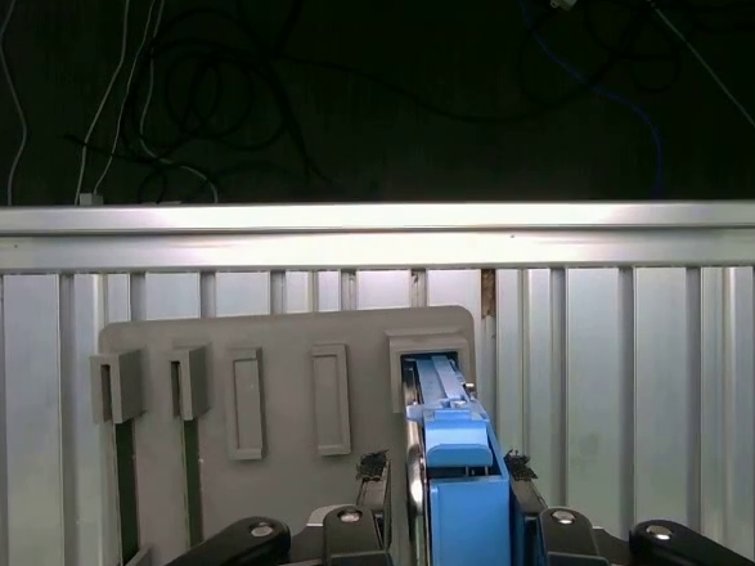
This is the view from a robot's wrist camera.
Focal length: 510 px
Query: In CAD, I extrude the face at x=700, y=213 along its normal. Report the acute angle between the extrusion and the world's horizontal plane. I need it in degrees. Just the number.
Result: 90
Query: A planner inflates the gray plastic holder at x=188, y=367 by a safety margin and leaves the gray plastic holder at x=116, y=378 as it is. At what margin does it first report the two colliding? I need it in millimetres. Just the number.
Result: 20
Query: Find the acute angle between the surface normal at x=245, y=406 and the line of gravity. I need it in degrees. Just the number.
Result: 3
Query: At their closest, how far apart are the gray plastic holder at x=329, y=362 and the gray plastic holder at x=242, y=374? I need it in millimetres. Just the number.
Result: 27
